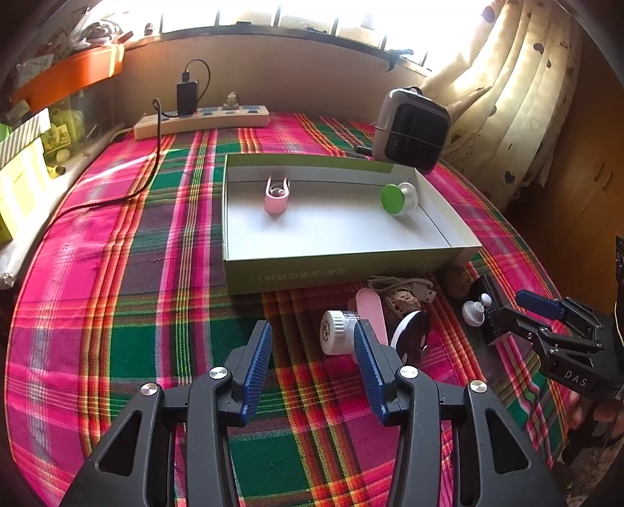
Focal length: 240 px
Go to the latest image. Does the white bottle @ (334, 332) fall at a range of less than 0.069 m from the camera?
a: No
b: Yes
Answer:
a
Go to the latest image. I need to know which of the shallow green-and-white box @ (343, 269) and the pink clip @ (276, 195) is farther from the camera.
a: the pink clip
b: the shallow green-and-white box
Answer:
a
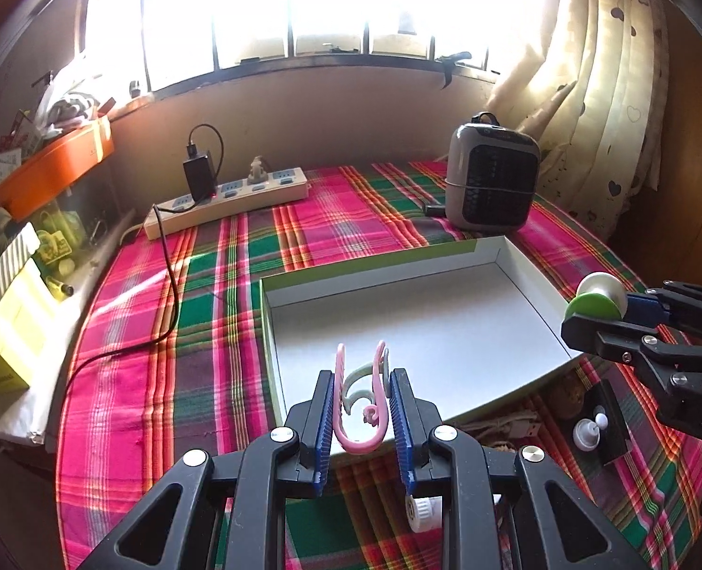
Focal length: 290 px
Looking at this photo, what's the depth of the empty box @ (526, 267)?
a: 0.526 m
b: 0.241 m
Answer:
b
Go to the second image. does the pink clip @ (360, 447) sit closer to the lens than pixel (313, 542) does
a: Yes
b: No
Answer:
a
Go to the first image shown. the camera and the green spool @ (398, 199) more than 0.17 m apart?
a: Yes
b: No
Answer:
a
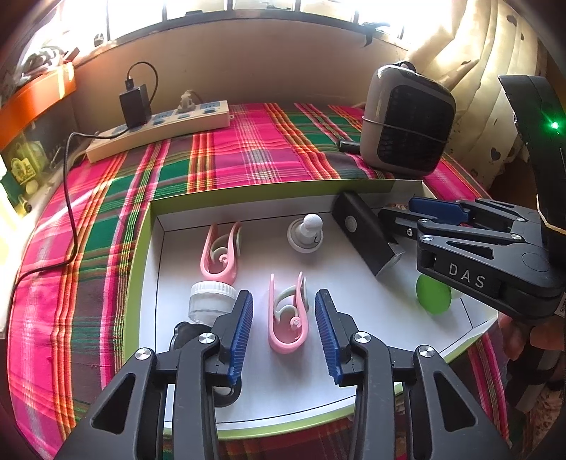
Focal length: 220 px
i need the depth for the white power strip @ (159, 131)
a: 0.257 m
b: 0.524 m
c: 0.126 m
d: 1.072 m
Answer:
a
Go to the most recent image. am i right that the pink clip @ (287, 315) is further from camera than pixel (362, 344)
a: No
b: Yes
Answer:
b
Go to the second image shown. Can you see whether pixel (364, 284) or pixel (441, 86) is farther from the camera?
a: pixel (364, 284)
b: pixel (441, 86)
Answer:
b
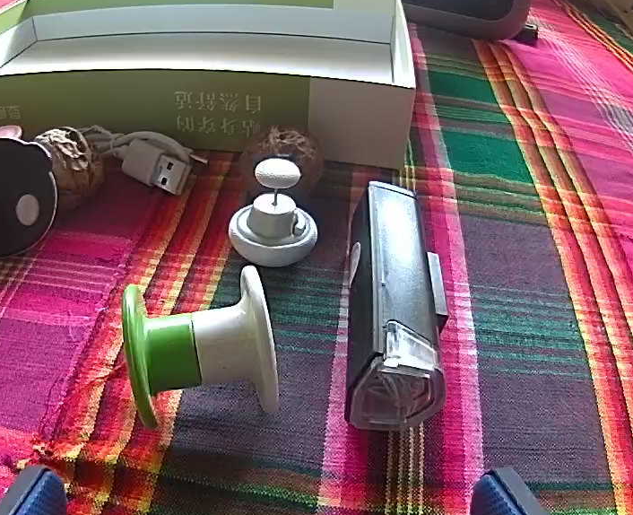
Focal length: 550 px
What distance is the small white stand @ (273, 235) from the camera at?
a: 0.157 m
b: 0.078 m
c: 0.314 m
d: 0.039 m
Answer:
a
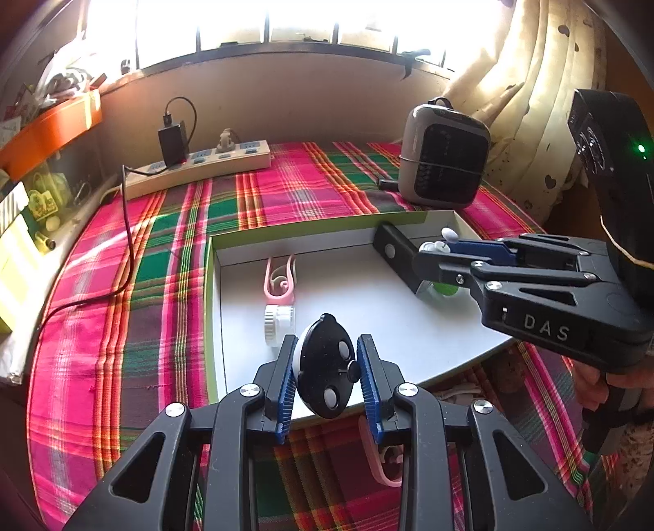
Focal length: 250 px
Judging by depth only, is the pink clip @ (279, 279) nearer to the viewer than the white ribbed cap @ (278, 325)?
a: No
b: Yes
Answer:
a
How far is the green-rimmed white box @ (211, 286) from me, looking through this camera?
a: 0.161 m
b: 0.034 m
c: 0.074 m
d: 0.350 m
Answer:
a
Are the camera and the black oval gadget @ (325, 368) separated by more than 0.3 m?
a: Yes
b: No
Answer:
b
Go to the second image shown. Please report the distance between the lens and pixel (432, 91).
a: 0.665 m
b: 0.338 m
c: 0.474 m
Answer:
c
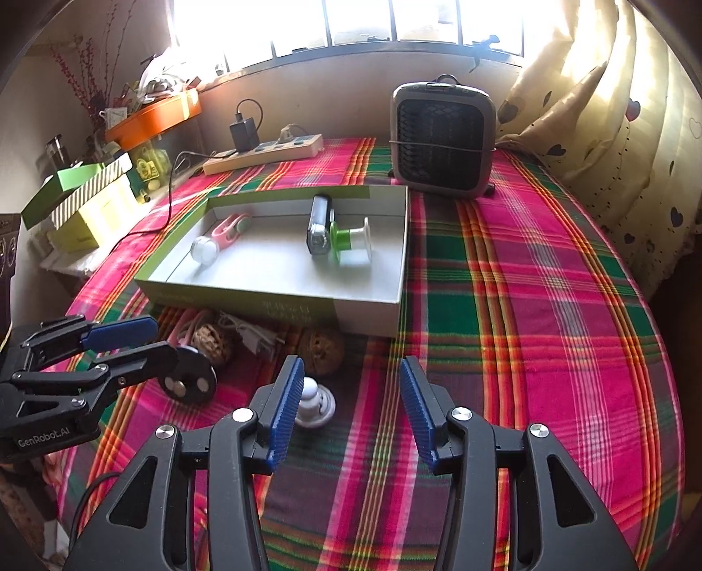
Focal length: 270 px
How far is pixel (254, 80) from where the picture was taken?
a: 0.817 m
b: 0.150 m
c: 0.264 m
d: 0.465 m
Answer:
d
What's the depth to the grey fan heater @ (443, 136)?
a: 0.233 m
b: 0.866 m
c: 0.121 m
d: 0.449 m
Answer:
a
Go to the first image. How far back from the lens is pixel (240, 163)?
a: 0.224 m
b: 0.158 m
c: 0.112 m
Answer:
a
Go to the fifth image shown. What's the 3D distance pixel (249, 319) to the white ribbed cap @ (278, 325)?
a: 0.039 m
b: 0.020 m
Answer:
a
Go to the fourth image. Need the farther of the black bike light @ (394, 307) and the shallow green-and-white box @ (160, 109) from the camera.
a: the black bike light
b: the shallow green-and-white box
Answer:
b
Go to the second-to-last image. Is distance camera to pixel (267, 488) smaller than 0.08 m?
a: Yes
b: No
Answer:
b
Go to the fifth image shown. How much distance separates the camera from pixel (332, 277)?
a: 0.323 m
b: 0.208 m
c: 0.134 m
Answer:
b
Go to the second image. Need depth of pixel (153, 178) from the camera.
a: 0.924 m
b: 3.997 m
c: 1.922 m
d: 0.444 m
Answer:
d
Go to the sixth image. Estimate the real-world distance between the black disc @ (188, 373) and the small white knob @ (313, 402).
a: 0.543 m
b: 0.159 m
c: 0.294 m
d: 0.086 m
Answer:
d
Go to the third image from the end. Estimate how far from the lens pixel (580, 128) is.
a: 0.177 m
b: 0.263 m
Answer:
b
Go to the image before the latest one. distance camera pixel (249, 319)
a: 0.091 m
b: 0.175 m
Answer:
b
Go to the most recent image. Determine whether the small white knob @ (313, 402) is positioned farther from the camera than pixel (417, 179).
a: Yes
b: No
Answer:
b
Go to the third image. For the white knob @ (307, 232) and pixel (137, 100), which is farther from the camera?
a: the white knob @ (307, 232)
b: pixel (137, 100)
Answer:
b
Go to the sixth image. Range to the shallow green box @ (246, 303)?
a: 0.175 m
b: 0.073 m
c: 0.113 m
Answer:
a
